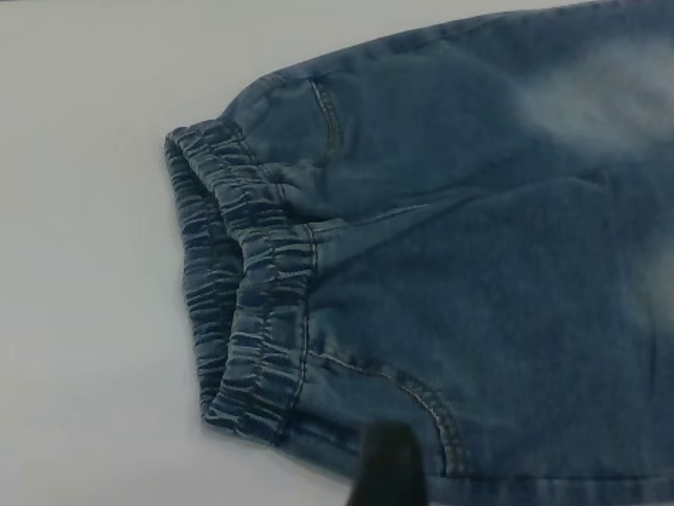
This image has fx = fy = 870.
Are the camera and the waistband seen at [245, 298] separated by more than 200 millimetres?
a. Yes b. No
a
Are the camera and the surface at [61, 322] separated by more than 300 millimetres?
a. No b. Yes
b
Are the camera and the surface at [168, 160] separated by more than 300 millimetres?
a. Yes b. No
a
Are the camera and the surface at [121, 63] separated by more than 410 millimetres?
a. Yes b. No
a
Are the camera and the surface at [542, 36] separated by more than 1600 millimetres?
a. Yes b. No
b
